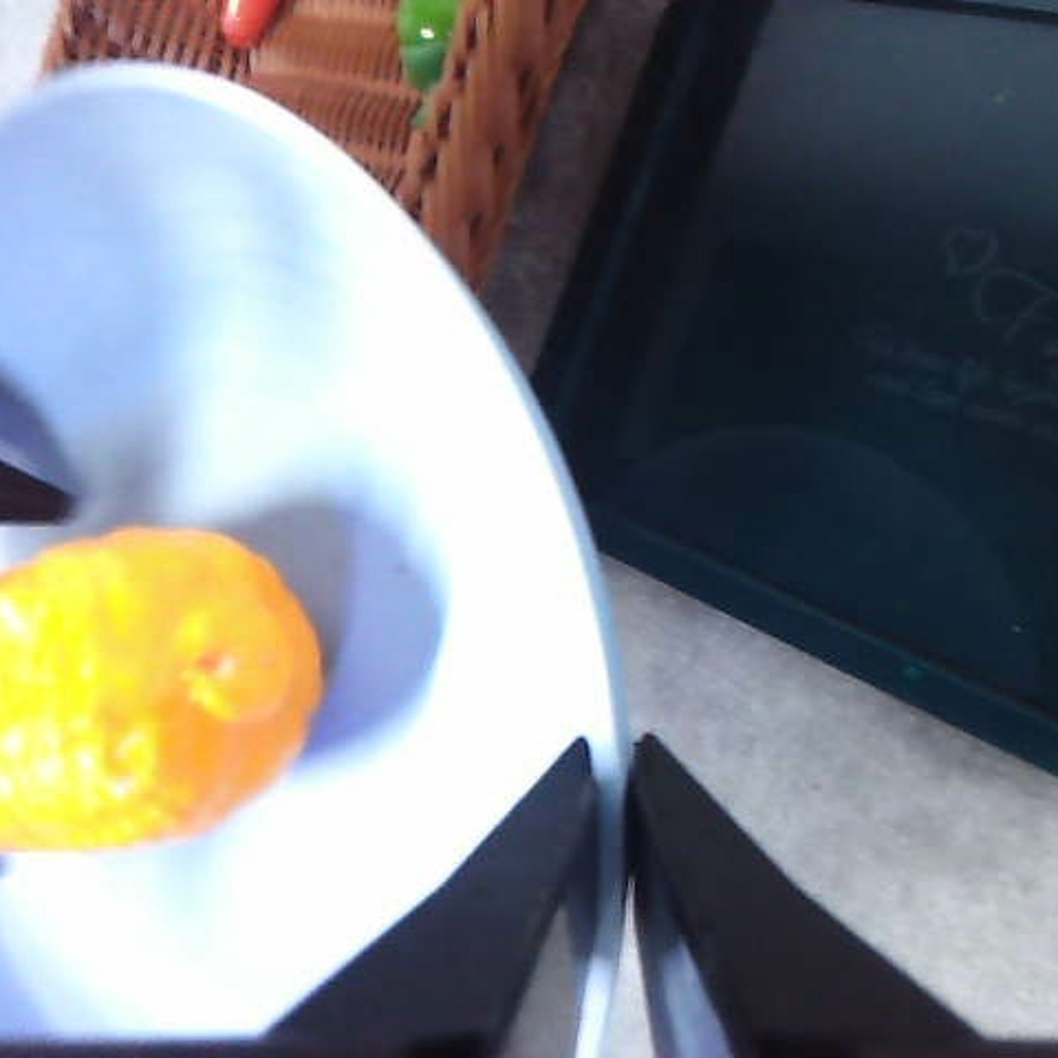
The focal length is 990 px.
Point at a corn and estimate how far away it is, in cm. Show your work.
Position in the image: (98, 695)
Edges: (108, 534), (108, 847)
Apparent size = 847 − 534 = 313 px
Physical size ≈ 4.5 cm
Depth = focal length × physical size / apparent size = 990 × 4.5 / 313 = 14.2 cm
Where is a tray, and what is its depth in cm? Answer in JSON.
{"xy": [946, 397], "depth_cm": 22.8}
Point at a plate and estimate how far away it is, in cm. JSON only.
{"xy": [221, 331], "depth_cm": 15.9}
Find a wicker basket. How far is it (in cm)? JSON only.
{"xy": [486, 113], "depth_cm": 25.1}
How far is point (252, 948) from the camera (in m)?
0.165
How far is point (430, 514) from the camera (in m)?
0.145
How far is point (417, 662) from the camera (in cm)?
15.1
